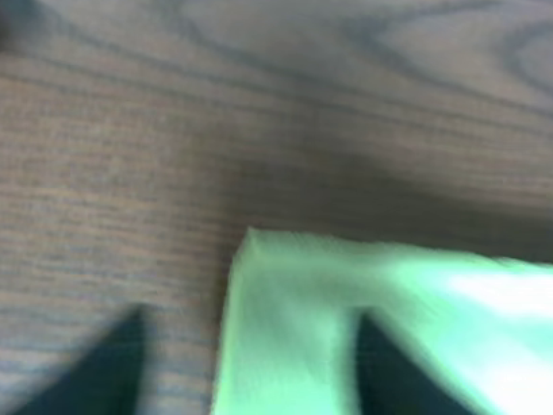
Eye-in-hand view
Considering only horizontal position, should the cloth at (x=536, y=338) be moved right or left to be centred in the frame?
left
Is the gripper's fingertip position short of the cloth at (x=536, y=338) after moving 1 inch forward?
yes
